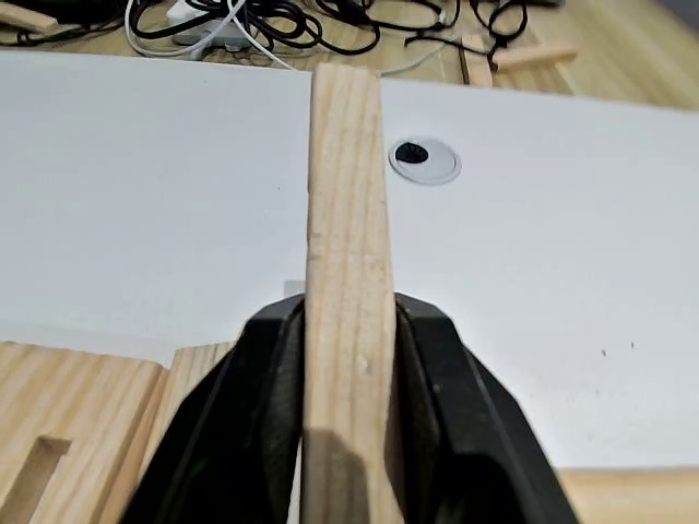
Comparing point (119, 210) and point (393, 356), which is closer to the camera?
point (393, 356)

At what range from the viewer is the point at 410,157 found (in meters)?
0.273

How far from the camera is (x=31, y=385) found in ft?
0.435

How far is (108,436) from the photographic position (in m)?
0.124

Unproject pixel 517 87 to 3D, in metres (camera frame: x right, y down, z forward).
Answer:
(0.188, -0.215, 0.371)

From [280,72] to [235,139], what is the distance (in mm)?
120

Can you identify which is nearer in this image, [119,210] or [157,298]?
[157,298]

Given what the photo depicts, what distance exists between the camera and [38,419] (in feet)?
0.413

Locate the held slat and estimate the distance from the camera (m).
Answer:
(346,195), 0.099 m

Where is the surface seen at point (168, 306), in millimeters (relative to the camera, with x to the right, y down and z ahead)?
(-101, 15, 187)

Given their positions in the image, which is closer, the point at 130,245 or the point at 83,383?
the point at 83,383

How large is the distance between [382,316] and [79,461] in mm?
125

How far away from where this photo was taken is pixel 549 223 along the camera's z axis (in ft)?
0.783

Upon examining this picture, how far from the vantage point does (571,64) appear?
41.2 centimetres

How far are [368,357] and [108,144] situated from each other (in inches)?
11.84

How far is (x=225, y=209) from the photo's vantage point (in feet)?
0.762

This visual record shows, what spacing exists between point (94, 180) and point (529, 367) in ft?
1.025

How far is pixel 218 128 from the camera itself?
0.284 meters

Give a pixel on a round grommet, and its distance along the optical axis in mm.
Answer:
(423,161), 273 mm
